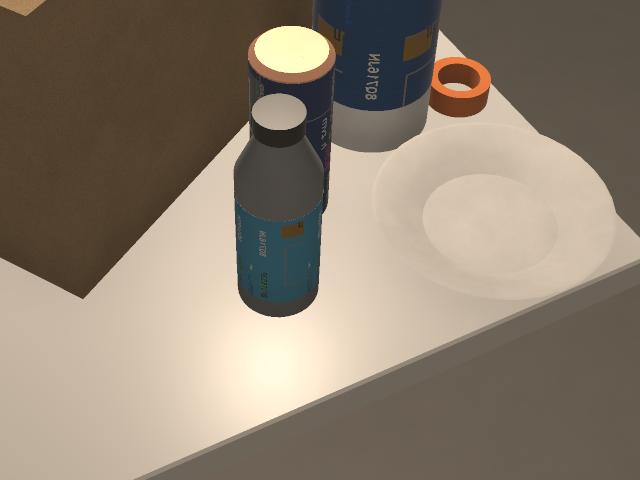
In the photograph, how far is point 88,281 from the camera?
2.308 ft

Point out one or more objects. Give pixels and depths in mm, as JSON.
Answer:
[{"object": "bottle", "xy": [278, 210], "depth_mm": 629}]

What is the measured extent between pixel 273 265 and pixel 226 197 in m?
0.12

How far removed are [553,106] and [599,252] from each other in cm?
110.5

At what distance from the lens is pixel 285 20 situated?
811mm

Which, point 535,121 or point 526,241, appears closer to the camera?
point 526,241

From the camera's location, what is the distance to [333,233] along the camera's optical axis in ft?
2.46

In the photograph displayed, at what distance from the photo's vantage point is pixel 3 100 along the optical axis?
0.60m

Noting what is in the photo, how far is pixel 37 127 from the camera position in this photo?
0.60 metres

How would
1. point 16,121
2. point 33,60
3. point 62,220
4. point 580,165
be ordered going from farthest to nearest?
point 580,165 > point 62,220 > point 16,121 > point 33,60

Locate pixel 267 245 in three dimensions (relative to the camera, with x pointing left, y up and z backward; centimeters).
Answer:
(3.1, -0.3, -65.2)

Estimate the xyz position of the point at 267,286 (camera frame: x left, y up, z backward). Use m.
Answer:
(0.032, -0.028, -0.680)

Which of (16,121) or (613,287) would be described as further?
(613,287)

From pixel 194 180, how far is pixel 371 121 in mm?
131

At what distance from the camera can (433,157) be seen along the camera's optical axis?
785mm

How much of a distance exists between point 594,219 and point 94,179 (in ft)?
1.08

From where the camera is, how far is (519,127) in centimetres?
82.8

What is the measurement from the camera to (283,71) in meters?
0.65
